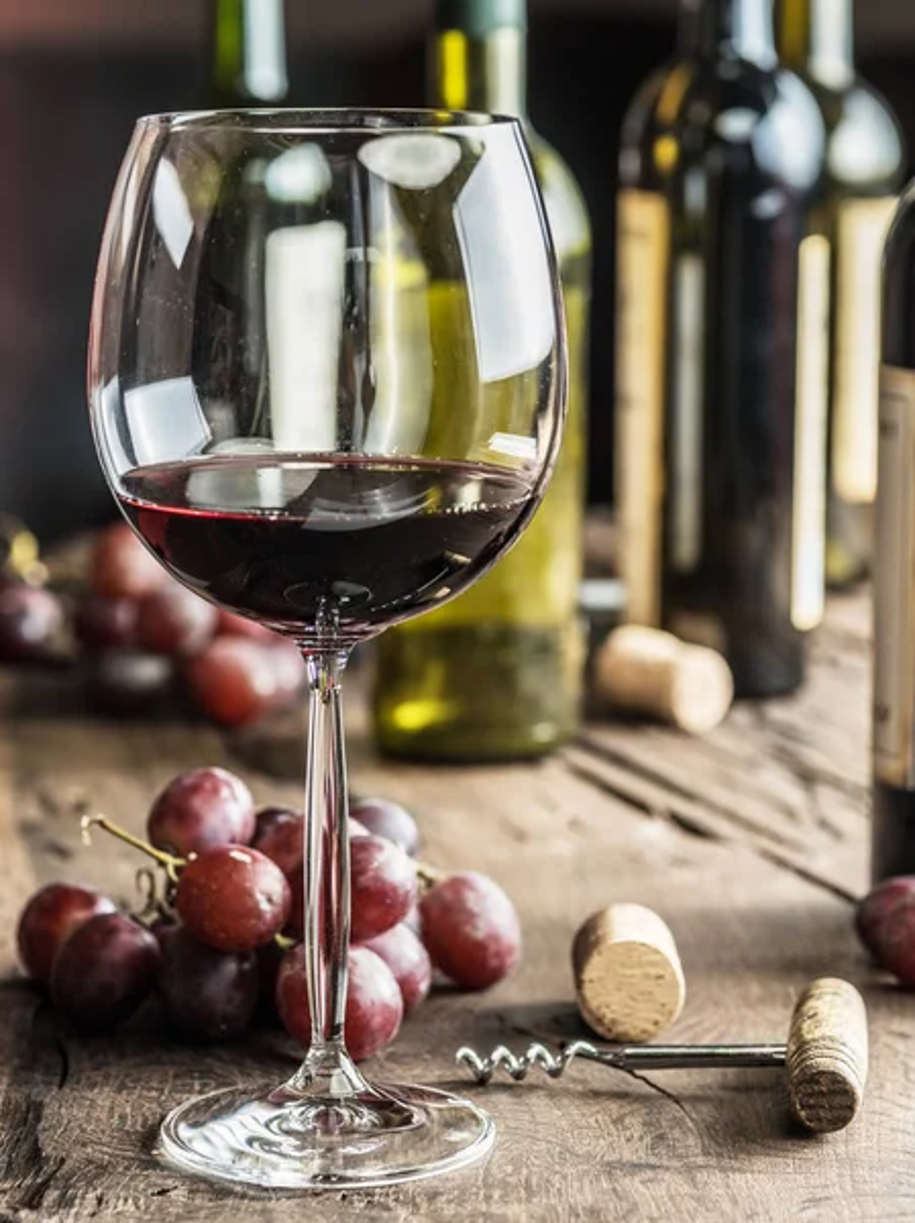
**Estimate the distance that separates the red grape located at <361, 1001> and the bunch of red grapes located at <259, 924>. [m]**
0.027 m.

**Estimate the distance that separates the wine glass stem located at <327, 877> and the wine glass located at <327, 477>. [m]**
0.078 m.

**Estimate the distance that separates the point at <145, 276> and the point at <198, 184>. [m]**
0.020 m.

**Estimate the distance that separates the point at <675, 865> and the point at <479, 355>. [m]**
0.244 m.

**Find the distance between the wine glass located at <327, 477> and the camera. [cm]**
64.1 cm.

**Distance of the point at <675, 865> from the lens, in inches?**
33.5 in.

